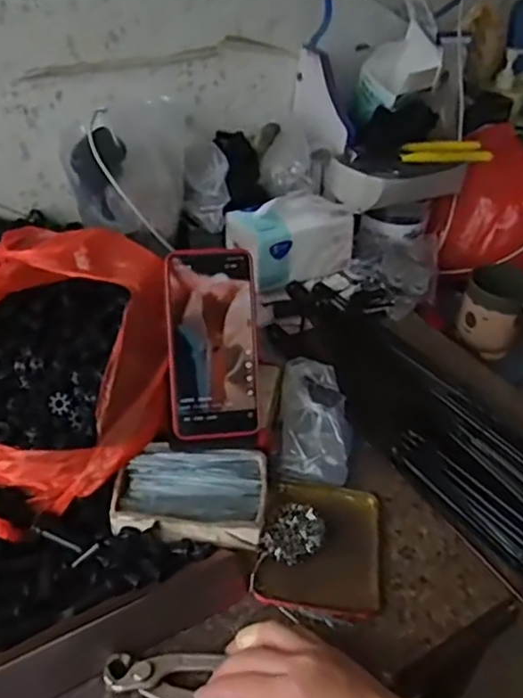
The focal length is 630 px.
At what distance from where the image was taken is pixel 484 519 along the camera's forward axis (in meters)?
0.57

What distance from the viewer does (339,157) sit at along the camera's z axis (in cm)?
86.3

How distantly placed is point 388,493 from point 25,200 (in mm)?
567

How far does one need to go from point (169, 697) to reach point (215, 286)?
1.045 ft

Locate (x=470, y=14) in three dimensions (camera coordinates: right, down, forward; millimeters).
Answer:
(343, -547, 1030)

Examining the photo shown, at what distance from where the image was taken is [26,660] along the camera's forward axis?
1.463 feet

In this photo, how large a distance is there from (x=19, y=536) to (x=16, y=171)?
1.543ft

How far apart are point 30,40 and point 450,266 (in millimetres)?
646

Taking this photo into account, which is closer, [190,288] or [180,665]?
[180,665]

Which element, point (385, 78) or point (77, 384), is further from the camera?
point (385, 78)

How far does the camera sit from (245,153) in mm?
916

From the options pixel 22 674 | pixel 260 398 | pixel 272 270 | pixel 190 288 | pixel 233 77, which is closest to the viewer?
pixel 22 674

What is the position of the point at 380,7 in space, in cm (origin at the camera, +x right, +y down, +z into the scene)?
(17.3, -49.4, 90.9)

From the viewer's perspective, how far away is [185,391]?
550 mm

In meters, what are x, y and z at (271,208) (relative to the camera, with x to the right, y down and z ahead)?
(0.012, -0.171, 0.763)

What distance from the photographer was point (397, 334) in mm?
774

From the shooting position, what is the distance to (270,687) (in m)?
0.40

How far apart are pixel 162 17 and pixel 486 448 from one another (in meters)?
0.62

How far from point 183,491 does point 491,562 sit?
0.27m

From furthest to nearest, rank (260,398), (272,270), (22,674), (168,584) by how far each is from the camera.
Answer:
(272,270), (260,398), (168,584), (22,674)

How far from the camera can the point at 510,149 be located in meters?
0.88

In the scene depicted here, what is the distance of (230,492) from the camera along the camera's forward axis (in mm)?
561

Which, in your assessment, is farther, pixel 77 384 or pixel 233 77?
pixel 233 77
